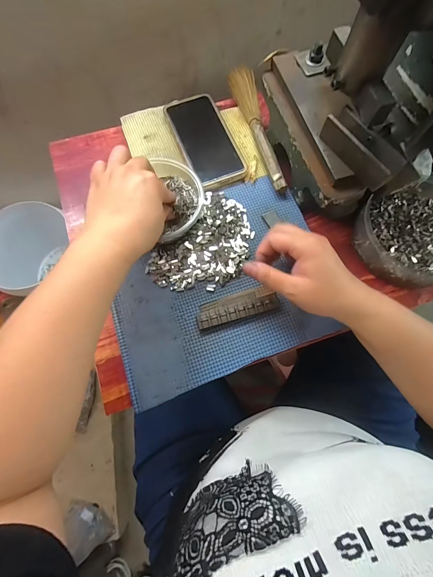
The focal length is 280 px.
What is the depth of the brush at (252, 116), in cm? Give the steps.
Edge pixels: (239, 66), (278, 194)
True size across the line of sight ~ 19.4 cm
Size in pixels = sqrt((278 - 239)**2 + (194 - 66)**2) = 134 px
Distance from the camera = focal length * true size / size in pixels = 280 * 19.4 / 134 = 40.5 cm
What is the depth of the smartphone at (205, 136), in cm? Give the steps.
Edge pixels: (184, 99), (226, 185)
True size across the line of sight ~ 13.7 cm
Size in pixels = sqrt((226 - 184)**2 + (185 - 99)**2) = 96 px
Distance from the camera = focal length * true size / size in pixels = 280 * 13.7 / 96 = 40.0 cm
